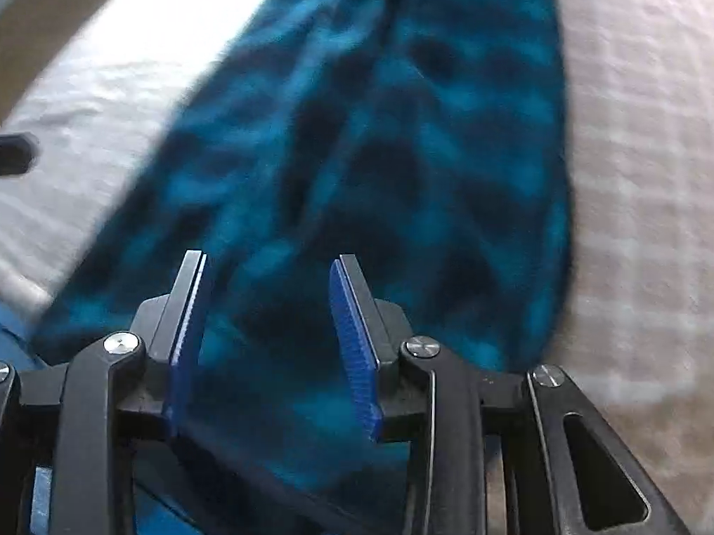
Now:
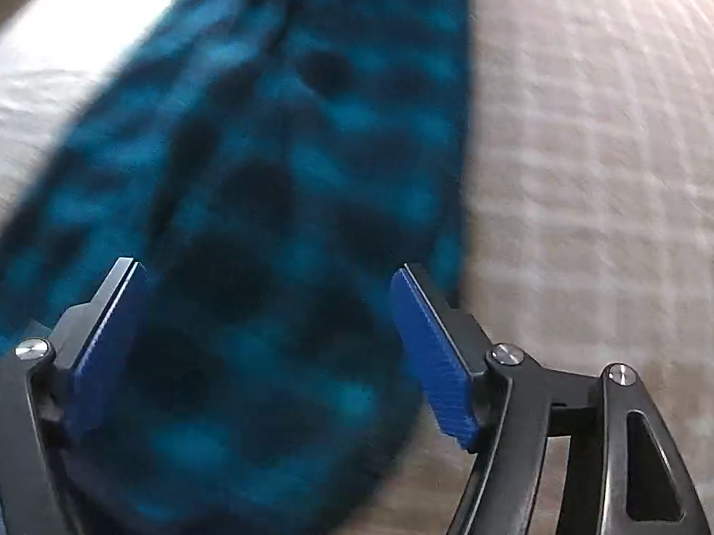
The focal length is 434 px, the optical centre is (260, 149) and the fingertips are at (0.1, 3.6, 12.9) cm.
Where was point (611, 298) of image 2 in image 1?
[694, 268]
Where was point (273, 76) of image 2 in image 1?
[385, 61]
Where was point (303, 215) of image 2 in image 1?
[429, 187]
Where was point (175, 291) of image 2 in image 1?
[311, 261]
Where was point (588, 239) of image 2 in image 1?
[673, 213]
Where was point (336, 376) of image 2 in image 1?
[466, 334]
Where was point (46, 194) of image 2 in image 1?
[159, 176]
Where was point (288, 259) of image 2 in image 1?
[418, 227]
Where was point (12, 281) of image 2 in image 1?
[126, 262]
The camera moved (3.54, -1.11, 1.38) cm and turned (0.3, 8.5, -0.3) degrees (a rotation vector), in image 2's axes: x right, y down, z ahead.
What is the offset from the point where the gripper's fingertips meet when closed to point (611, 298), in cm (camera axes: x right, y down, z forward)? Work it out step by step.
Same point in image 1: (694, 268)
Lens distortion: too large to triangulate
Depth ≈ 16.9 cm
Right of the camera ≈ 19.3 cm
Down from the camera ≈ 8.2 cm
From the fingertips = (right, down, depth) − fingertips = (19.3, 8.2, 16.9) − (0.1, 3.6, 12.9) = (19.2, 4.6, 4.0) cm
Would closing now pinch that exact spot? no
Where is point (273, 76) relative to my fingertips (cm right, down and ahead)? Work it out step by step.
Same point in image 1: (385, 61)
Lens distortion: too large to triangulate
Depth ≈ 29.0 cm
Right of the camera = (x − centre x) × depth / focal length = (273 − 260) × 29.0 / 434 = 0.9 cm
Down from the camera = (y − centre y) × depth / focal length = (76 − 149) × 29.0 / 434 = -4.9 cm
From the fingertips = (right, down, depth) − fingertips = (0.9, -4.9, 29.0) − (0.1, 3.6, 12.9) = (0.8, -8.5, 16.1) cm
Would closing now pinch that exact spot? no
